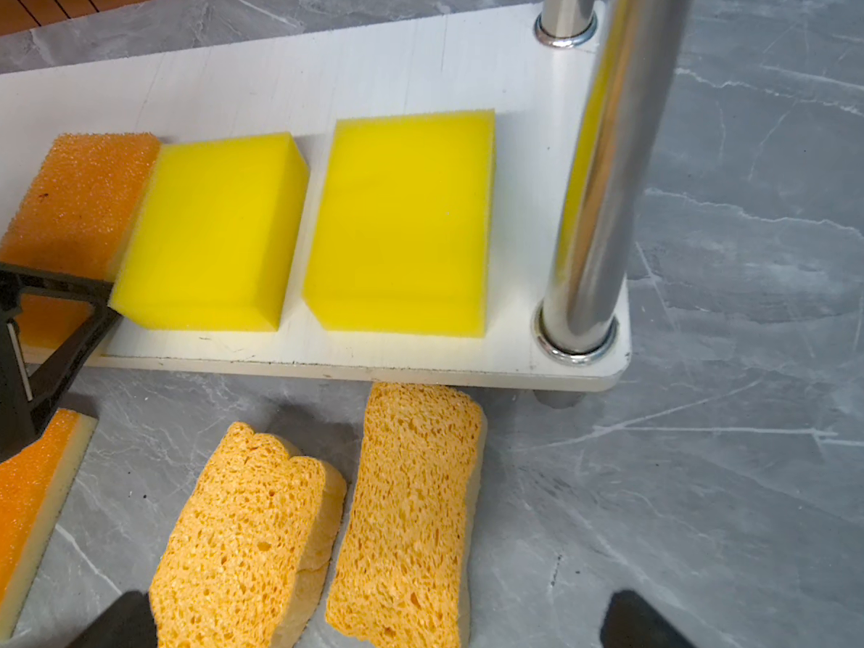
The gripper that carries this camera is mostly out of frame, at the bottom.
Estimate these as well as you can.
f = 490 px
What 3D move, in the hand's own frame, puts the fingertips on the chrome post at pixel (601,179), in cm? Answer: right: 4.8 / up: 6.8 / forward: 4.7
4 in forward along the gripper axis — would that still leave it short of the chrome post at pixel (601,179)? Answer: nope
